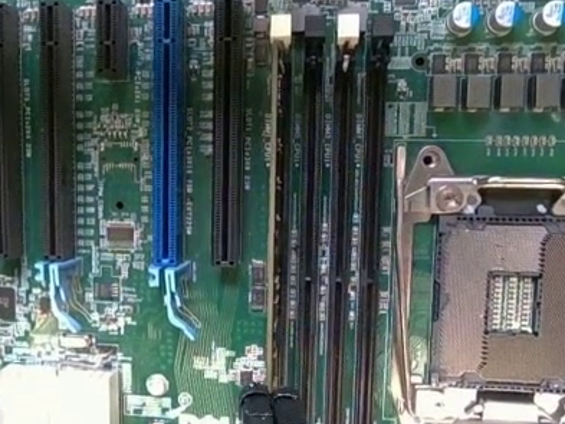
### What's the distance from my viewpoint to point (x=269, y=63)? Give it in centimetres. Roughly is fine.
approximately 20 cm

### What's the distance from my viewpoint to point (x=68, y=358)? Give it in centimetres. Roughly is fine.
approximately 20 cm

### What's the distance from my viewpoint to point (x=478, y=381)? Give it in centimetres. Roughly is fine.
approximately 20 cm

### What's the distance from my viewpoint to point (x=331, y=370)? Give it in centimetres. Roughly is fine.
approximately 20 cm

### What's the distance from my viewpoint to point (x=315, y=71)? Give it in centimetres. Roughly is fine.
approximately 19 cm

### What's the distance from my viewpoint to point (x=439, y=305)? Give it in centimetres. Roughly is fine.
approximately 20 cm

